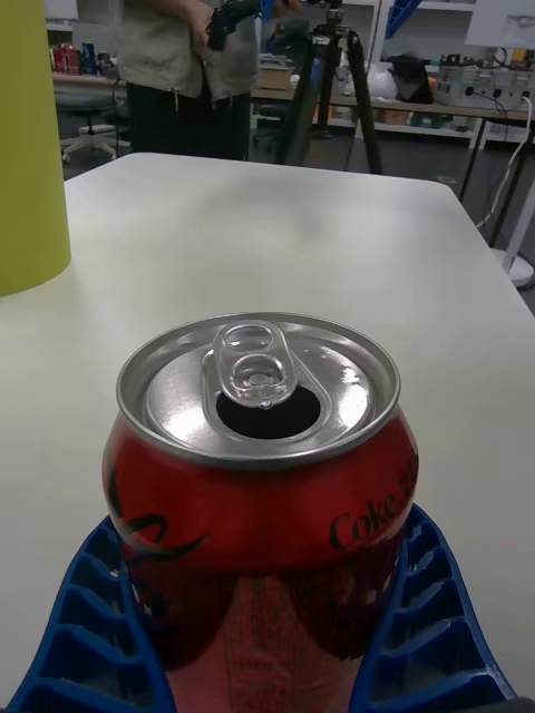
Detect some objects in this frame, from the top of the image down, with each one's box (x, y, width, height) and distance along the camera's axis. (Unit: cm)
- yellow cylinder: [0, 0, 70, 296]; 37.7 cm
- black tripod: [208, 0, 174, 174]; 119.8 cm
- white office chair: [56, 92, 61, 71]; 303.7 cm

